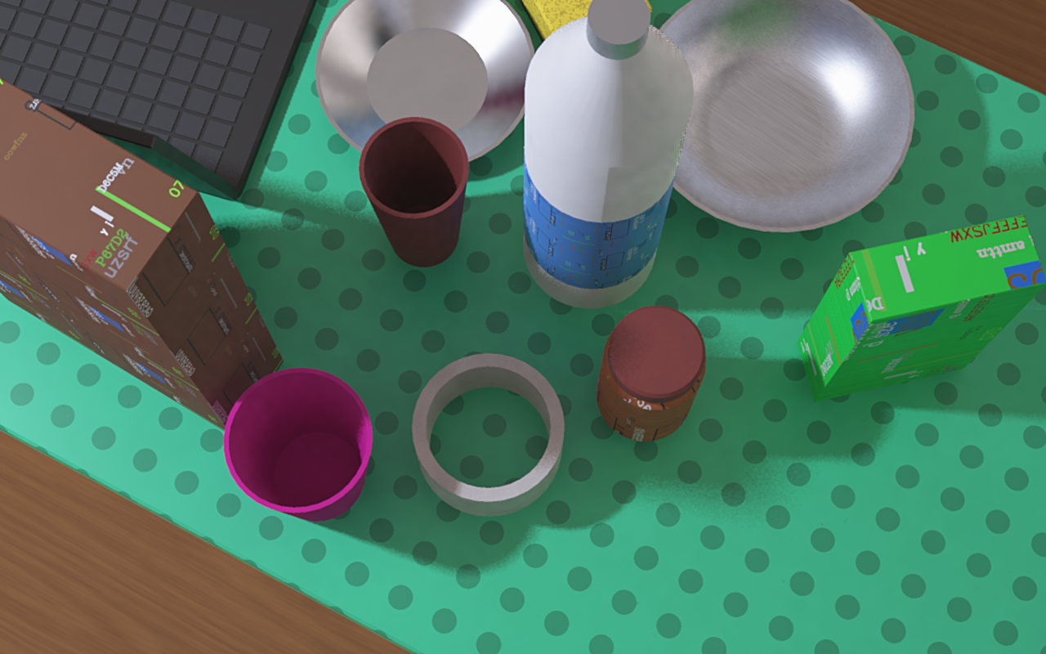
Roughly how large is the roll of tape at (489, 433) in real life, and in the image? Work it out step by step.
Physical size ≈ 9.9 cm
Endpoints: (469, 357), (511, 512)
Apparent size = √((511 - 469)² + (512 - 357)²) = 161 px
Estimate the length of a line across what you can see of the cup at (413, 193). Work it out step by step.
Physical size ≈ 6.4 cm
Endpoints: (375, 212), (468, 166)
Apparent size = √((468 - 375)² + (212 - 166)²) = 104 px
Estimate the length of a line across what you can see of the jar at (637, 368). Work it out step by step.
Physical size ≈ 6.1 cm
Endpoints: (603, 354), (697, 392)
Apparent size = √((697 - 603)² + (392 - 354)²) = 101 px
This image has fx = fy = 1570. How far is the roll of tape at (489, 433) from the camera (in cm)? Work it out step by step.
Depth = focal length × physical size / apparent size = 1570 × 9.9 / 161 = 96.5 cm
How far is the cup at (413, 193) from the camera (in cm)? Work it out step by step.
Depth = focal length × physical size / apparent size = 1570 × 6.4 / 104 = 96.6 cm
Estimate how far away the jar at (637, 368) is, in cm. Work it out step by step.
Depth = focal length × physical size / apparent size = 1570 × 6.1 / 101 = 94.8 cm
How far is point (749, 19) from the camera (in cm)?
106.6
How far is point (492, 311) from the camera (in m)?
1.028
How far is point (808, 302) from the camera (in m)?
1.031
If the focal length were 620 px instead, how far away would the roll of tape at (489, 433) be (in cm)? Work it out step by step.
Depth = focal length × physical size / apparent size = 620 × 9.9 / 161 = 38.1 cm
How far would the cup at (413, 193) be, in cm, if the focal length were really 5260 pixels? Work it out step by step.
Depth = focal length × physical size / apparent size = 5260 × 6.4 / 104 = 323.7 cm
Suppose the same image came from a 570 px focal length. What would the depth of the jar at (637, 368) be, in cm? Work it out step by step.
Depth = focal length × physical size / apparent size = 570 × 6.1 / 101 = 34.4 cm
